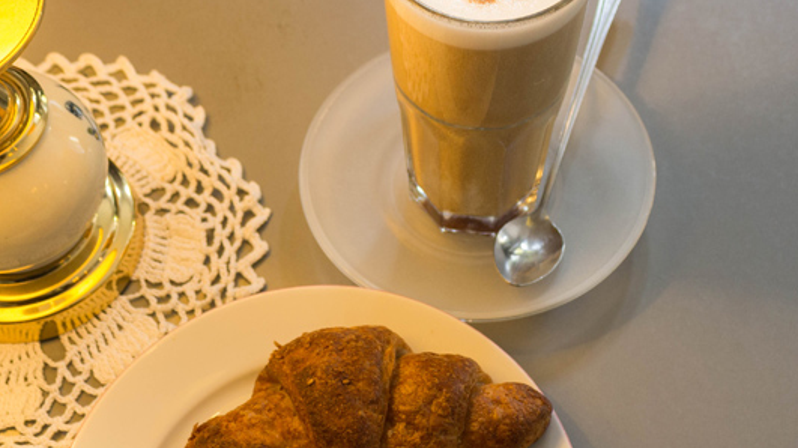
Prompt: Of the white saucer and the flaky croissant crust, which one is farther from the camera?
Response: white saucer

Prompt: how wide the white saucer is? Report lengths in meters. Digits only.
Response: 0.140

Prompt: Q: distance between the white saucer at (x=465, y=262) and the flaky croissant crust at (x=344, y=432)? Report lengths in meters. Digits only.
Response: 0.116

